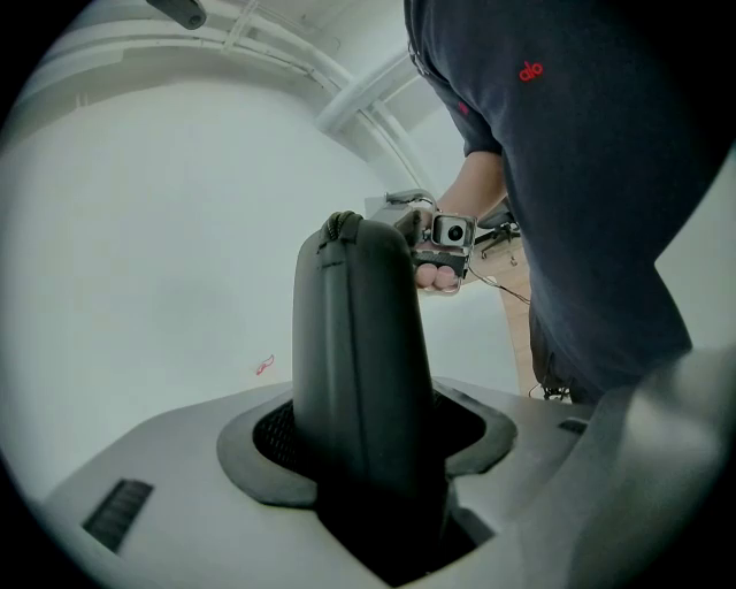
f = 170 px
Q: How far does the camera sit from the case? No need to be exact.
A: Around 2 inches.
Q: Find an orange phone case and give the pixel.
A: No orange phone case visible.
